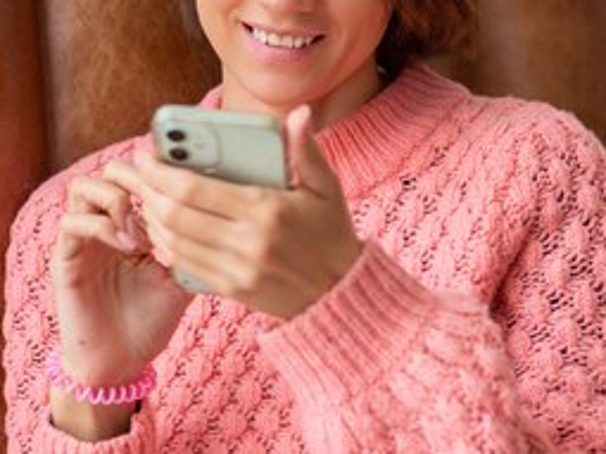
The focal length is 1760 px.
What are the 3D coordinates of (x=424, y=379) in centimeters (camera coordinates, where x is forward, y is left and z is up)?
(107, -7, -9)

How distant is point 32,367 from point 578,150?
0.43 meters

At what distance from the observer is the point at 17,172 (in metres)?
1.35

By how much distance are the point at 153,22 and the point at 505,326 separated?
1.26ft

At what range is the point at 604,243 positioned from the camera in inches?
49.1

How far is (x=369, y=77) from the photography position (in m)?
1.37

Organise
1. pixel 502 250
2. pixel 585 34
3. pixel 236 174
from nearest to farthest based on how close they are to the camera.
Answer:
pixel 236 174, pixel 502 250, pixel 585 34

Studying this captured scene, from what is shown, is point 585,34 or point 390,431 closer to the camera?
point 390,431

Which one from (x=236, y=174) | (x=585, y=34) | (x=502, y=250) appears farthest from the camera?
(x=585, y=34)

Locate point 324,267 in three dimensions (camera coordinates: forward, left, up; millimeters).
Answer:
(1058, -13, -24)

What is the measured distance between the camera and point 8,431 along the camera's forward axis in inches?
51.7

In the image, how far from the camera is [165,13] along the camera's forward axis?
1.41 meters

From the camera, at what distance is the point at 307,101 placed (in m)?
1.31

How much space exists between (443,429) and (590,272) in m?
0.23

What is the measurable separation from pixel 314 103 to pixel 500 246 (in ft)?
0.63

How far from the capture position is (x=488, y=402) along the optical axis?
1071mm

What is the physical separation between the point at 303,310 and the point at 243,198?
90 mm

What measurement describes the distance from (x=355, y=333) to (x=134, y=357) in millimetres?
220

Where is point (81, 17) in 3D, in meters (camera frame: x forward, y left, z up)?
(1.38, 0.18, 0.17)

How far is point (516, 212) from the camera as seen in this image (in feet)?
4.10

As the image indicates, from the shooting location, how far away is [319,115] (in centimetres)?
136

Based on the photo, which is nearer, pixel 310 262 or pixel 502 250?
pixel 310 262
